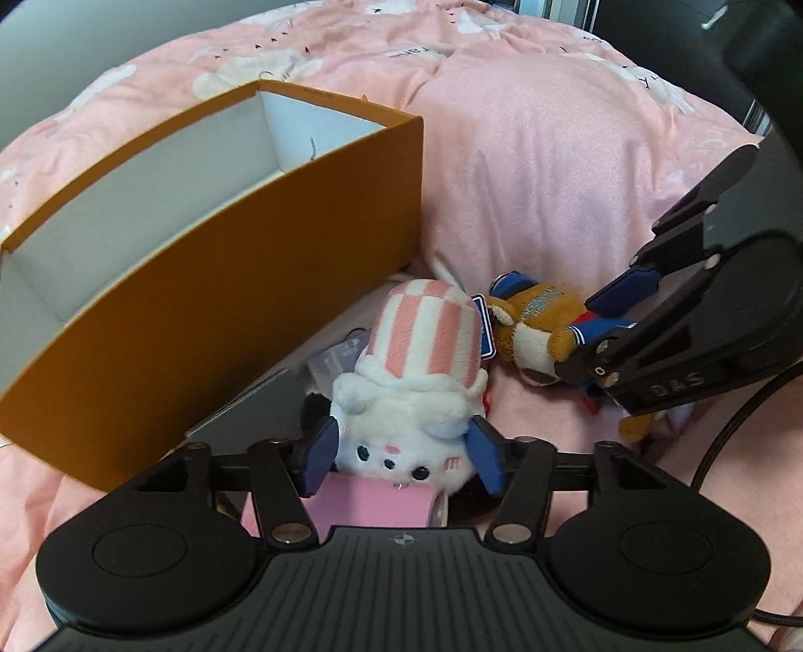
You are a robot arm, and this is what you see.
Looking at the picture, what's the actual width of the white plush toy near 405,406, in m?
About 0.056 meters.
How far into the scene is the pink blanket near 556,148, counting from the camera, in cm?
About 20.6 centimeters.
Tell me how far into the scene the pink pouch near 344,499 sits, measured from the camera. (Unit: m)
About 0.132 meters.
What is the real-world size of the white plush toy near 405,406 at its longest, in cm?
About 8.6 centimeters.
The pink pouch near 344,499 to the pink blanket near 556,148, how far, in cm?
About 23.2 centimeters.
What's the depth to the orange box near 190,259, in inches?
About 6.0 inches.
